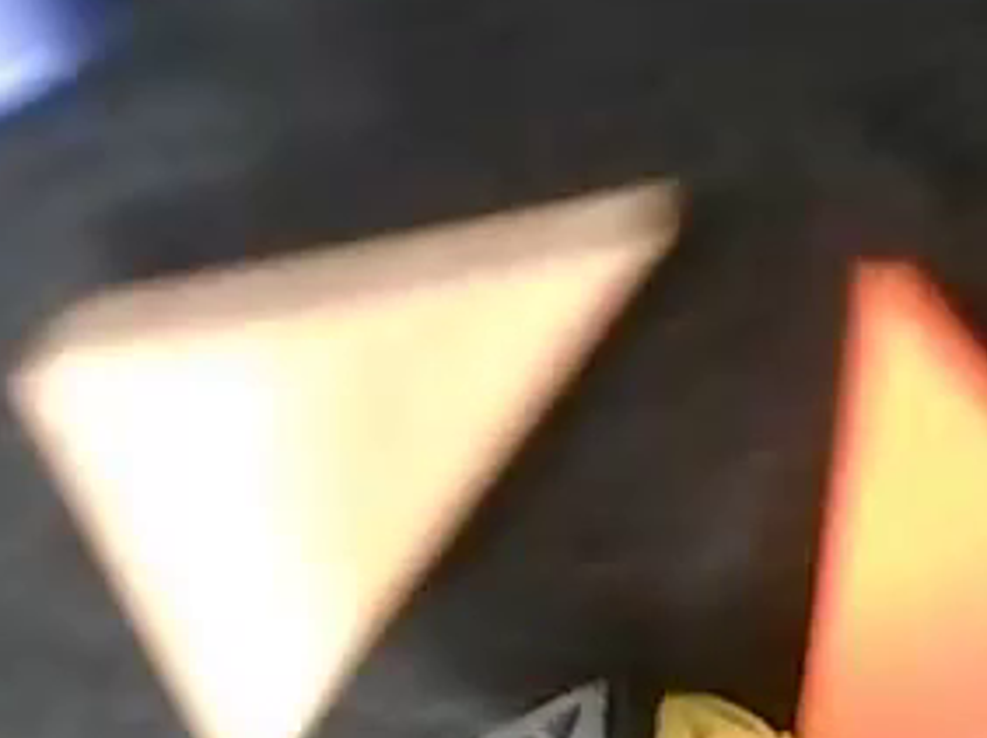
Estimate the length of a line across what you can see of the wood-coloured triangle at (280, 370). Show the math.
Physical size: about 2.6 cm
Opposite edges: (158, 281), (470, 507)
Apparent size = sqrt((470 - 158)^2 + (507 - 281)^2) = 385 px
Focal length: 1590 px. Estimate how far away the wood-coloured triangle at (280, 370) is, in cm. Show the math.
Distance from the camera = focal length * physical size / apparent size = 1590 * 2.6 / 385 = 10.7 cm
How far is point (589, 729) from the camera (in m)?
0.118
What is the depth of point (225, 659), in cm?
11.8
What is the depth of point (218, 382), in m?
0.105
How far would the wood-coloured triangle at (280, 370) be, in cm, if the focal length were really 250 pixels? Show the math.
Distance from the camera = focal length * physical size / apparent size = 250 * 2.6 / 385 = 1.7 cm
